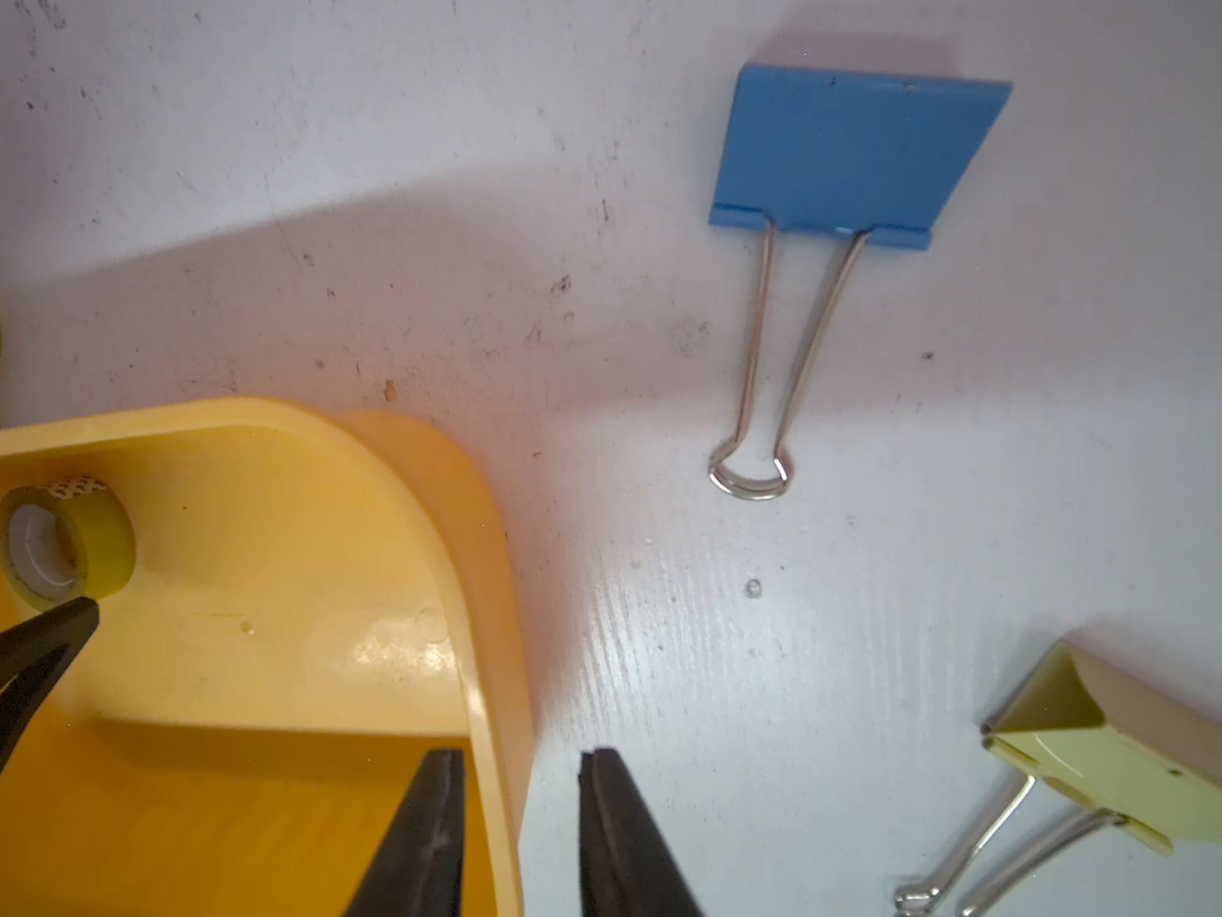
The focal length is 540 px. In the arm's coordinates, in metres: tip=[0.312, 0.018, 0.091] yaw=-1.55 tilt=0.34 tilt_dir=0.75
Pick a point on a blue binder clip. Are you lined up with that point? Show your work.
Blue binder clip: pixel (862, 149)
Going straight down, the gripper lands at: (599, 588)
Offset right in the image ≈ 0.058 m
Offset up in the image ≈ 0.112 m
Image right, in the arm's axes = (cos(yaw), sin(yaw)) = (cos(-1.55), sin(-1.55)) = (0.021, -1.000)
Image up, in the arm's axes = (-sin(yaw), cos(yaw)) = (1.000, 0.021)
Move = offset right × image right + offset up × image up = 0.058 × (0.021, -1.000) + 0.112 × (1.000, 0.021) = (0.113, -0.056) m
New position = tip + move = (0.312, 0.018) + (0.113, -0.056) = (0.425, -0.038) m
Distance to move = √(0.113² + (-0.056)²) = 0.126 m
Lined up (within 0.02 m)? 0.126 ≥ 0.02, so no
